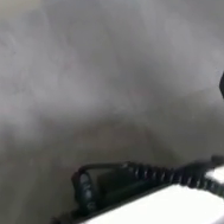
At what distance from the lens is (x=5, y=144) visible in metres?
0.681

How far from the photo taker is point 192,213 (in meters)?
0.498

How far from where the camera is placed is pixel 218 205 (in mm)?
505

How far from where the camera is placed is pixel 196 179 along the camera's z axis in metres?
0.492

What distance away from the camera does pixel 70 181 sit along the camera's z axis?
27.83 inches

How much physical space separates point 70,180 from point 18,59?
0.242 meters

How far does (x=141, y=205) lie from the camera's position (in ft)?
1.579

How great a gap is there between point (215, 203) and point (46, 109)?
1.103 ft

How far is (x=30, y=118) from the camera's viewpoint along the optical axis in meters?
0.693

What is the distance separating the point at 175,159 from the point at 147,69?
0.584 feet

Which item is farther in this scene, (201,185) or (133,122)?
(133,122)

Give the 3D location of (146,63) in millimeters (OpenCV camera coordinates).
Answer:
(62, -93, 750)

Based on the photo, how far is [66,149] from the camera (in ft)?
2.321

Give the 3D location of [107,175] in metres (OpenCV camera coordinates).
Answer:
(-0.008, 0.085, 0.521)

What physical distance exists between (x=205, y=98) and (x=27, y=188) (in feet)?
1.238

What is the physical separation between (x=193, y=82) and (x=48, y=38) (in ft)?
0.957

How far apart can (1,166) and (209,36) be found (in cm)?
46.8

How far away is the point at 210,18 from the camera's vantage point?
0.782 meters

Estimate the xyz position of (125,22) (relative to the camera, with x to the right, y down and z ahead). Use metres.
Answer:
(0.023, -0.173, 0.743)
